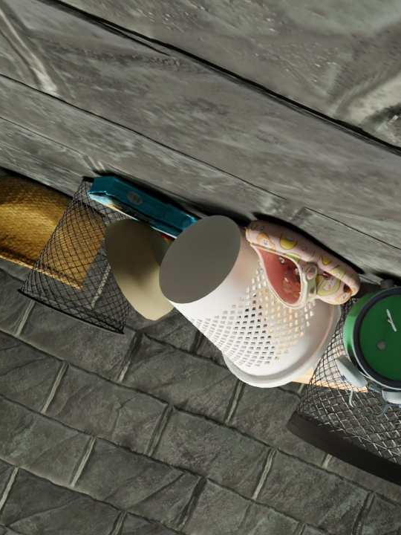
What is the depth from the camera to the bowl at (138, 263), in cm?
96.6
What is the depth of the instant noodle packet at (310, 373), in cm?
110.5
